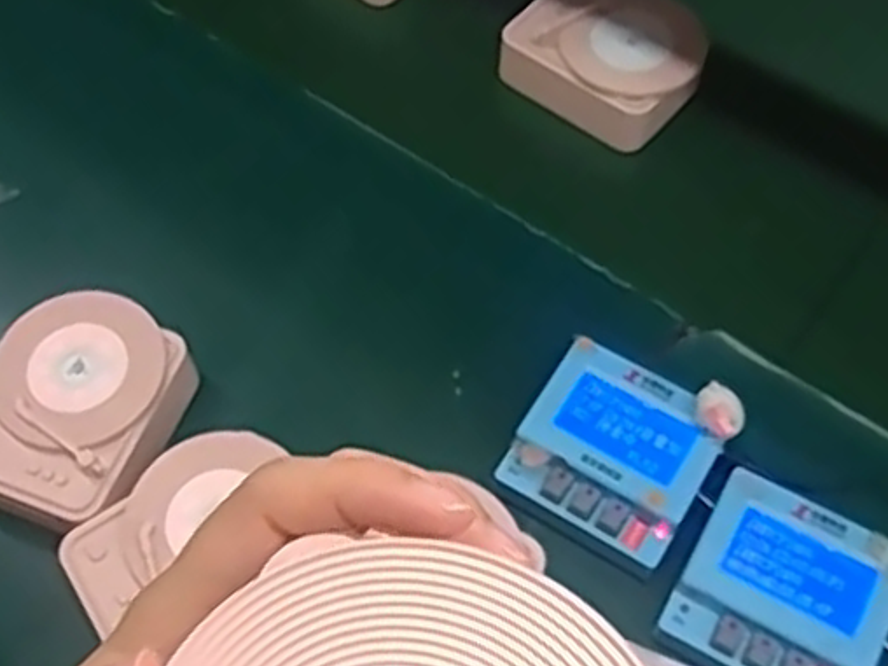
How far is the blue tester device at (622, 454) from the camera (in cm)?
60.8
